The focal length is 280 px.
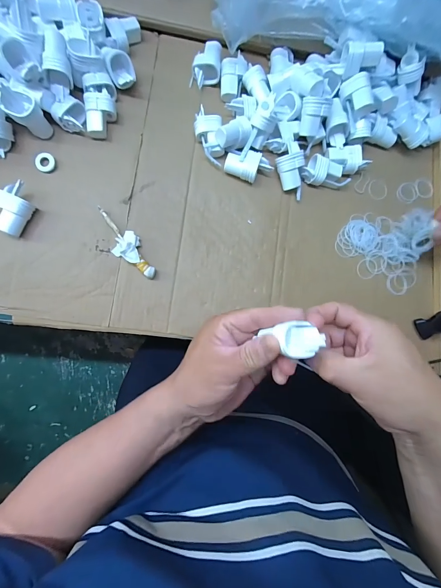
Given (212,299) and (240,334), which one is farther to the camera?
(212,299)

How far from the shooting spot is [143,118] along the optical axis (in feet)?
1.221

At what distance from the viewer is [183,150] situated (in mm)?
376

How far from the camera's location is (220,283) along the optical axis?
1.213 ft

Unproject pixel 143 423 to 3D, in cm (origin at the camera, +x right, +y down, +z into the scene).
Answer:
(-7.7, 13.0, 27.7)

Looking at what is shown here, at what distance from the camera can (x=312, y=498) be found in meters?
0.269

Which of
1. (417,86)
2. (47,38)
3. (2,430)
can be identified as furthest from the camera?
(2,430)

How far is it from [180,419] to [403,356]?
206 millimetres

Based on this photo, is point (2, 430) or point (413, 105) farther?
point (2, 430)

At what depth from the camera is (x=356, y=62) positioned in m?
0.343

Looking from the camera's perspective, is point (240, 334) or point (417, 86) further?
point (417, 86)

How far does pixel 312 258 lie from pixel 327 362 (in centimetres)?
18.7

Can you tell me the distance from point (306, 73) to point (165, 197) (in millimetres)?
232

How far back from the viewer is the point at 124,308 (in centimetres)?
34.9

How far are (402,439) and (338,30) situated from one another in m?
0.477

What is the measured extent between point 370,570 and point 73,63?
565 millimetres

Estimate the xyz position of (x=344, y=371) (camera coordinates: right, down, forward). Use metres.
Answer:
(0.103, 0.065, 0.232)

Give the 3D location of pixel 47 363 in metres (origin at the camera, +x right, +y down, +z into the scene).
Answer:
(-0.613, 0.245, 0.985)

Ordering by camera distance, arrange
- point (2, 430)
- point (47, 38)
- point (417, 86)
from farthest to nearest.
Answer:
1. point (2, 430)
2. point (417, 86)
3. point (47, 38)

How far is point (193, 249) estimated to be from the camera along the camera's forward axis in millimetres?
367

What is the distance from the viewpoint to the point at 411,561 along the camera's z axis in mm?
232

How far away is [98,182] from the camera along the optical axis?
0.352 meters

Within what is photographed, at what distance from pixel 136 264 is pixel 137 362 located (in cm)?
26.4
